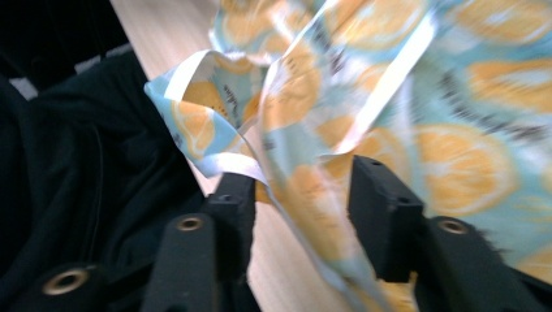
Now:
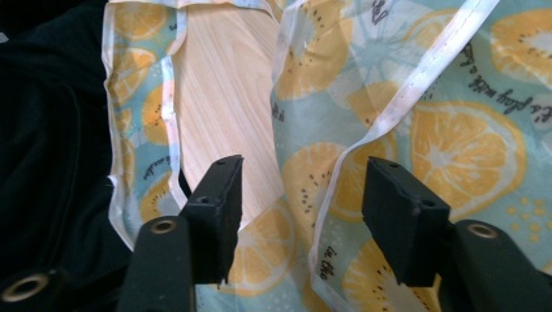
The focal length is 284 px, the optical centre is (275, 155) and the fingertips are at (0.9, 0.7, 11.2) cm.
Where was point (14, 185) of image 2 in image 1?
[54, 209]
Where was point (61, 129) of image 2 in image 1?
[90, 162]
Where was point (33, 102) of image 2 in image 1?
[66, 138]
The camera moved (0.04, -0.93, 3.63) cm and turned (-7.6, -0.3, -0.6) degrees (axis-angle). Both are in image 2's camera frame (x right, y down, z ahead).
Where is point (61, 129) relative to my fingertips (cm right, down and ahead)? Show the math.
Match in image 1: (90, 162)
Lens distortion: small
With the camera's turn undone = (90, 162) rotated by (7.6, 0.3, 0.6) degrees = (91, 122)
Shift in x = 91 - 61 = 30 px
Pixels from centre = 91 - 275 = -184 px
Depth = (focal length * move right - pixels from centre * move ahead) / shift = (284 * 0.04 - (-184) * 3.63) / 30 = (11.36 - (-667.92)) / 30 = 679.28 / 30 = 22.6 cm
Right of the camera ≈ -17.2 cm
Down from the camera ≈ -2.1 cm
From the fingertips = (right, down, depth) - fingertips = (-17.2, -2.1, 22.6) - (0.9, 0.7, 11.2) = (-18.1, -2.8, 11.4) cm
Between the fingers? no
